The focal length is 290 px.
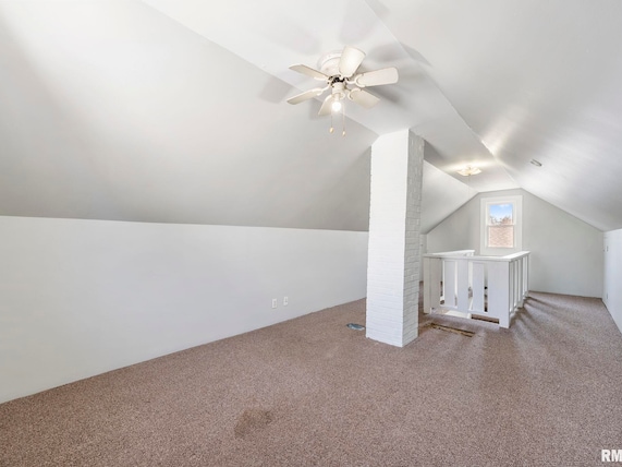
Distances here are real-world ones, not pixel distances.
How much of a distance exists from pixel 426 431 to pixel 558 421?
0.96 metres

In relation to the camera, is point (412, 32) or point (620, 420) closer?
point (412, 32)

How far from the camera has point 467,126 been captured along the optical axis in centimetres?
315

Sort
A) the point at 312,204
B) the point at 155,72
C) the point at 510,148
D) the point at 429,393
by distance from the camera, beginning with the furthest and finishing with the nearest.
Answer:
the point at 312,204 > the point at 510,148 > the point at 429,393 > the point at 155,72

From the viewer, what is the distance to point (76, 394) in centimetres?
228

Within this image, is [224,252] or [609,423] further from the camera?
[224,252]

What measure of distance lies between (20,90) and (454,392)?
12.0ft

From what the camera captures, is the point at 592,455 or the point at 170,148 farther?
the point at 170,148

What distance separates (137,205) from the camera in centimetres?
267

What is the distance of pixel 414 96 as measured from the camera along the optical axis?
261 cm

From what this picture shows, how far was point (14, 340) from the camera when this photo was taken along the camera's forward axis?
218 cm

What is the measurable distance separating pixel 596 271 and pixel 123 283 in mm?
8509

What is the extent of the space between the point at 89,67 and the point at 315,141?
6.70 ft

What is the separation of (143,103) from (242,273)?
2.27 metres

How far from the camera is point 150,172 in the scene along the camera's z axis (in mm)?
2489

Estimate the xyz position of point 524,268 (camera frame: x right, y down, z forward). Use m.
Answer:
(4.18, 0.69, 5.72)

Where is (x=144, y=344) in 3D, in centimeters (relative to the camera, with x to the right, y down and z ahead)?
(-171, 113, 290)

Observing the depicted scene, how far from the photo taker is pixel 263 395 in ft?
7.59

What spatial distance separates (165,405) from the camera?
217cm

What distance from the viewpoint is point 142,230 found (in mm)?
2873

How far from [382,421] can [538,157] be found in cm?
296

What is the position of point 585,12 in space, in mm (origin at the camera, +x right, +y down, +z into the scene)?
(832, -670, 890)

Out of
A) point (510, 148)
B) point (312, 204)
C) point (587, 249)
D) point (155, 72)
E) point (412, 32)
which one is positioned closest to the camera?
point (412, 32)
